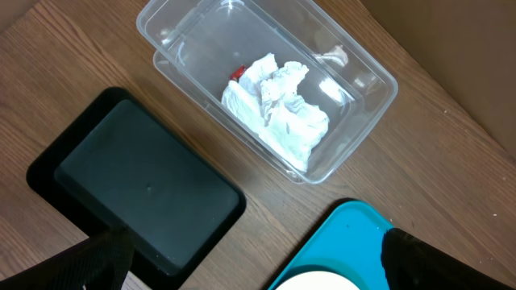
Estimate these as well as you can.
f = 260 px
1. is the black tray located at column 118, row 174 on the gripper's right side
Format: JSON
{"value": false}
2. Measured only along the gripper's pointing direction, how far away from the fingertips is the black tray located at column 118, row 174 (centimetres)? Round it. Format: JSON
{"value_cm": 27}
